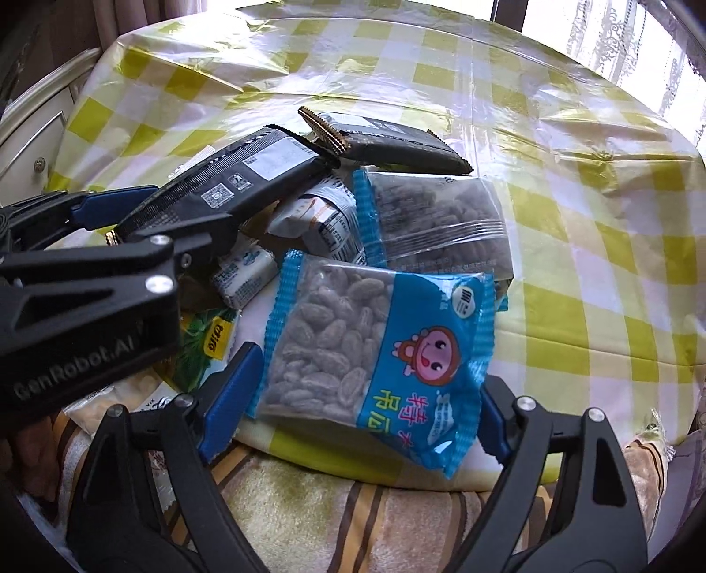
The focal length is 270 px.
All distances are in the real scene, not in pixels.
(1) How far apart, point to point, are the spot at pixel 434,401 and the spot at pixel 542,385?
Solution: About 0.081 meters apart.
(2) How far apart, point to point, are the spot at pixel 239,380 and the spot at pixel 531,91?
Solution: About 0.485 meters apart.
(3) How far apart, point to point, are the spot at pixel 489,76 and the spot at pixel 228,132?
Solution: About 0.368 meters apart.
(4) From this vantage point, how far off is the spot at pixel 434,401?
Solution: Close to 0.083 meters.
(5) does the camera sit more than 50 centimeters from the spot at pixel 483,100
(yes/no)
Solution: No
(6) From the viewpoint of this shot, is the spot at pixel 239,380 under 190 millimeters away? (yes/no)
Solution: Yes
